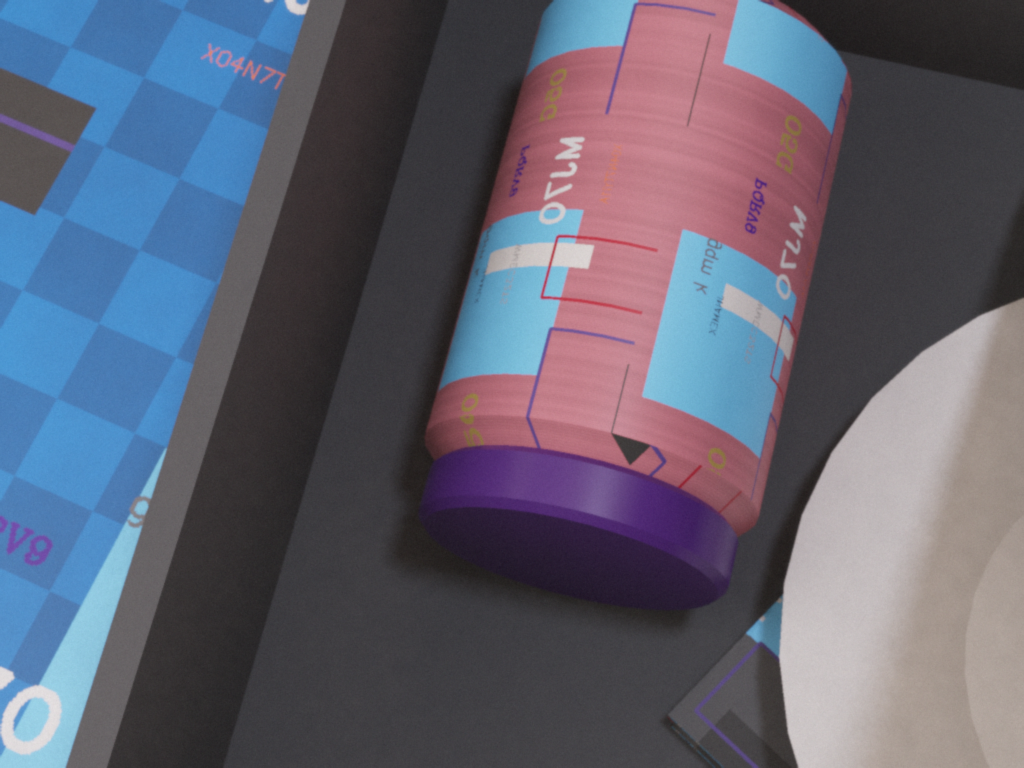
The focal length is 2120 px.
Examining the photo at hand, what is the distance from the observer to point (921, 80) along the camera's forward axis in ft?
1.897

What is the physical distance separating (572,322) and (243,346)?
0.078m

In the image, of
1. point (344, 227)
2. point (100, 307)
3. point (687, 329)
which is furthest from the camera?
point (100, 307)

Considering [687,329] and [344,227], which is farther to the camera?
[344,227]

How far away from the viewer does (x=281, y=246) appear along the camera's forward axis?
17.69 inches

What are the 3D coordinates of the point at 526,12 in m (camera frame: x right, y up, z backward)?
(0.004, 0.103, -0.587)

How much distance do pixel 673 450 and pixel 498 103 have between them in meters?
0.151

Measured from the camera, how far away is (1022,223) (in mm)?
564

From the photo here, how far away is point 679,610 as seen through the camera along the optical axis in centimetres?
53.1

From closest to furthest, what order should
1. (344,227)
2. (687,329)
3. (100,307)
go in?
(687,329)
(344,227)
(100,307)

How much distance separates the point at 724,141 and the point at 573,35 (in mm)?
48

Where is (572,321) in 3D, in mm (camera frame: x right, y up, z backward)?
(13, 14, -472)

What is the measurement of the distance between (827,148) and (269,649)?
0.185 m

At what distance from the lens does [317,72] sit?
45.1cm

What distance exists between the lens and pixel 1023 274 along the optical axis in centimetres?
55.9

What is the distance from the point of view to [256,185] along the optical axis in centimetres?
44.2

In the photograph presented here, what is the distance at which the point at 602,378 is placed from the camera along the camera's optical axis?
18.34 inches

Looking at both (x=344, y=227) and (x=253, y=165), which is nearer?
(x=344, y=227)

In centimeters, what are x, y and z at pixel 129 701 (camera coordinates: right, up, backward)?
(-7.4, -6.1, -40.9)

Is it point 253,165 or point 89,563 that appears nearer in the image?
point 89,563

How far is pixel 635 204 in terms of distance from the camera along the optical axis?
1.573 ft

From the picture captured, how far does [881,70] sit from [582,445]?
0.175 meters

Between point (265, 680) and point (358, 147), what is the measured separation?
0.440ft
